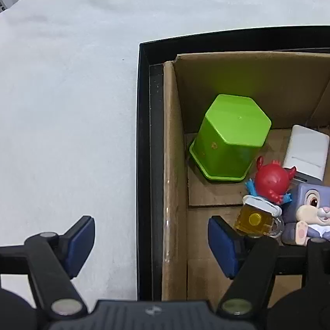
Operator: Can you tell whether the green hexagonal container @ (229, 136) is broader than 10 centimetres? (Y/N)
Robot: N
Operator: length the green hexagonal container @ (229, 136) please
(Unit: centimeters) No need to be exact. Don't use digits.
Robot: seven centimetres
Operator: Camera-to-purple bunny cube @ (321, 214) range, in centimeters? No need to be exact. Don't use digits.
Robot: eighteen centimetres
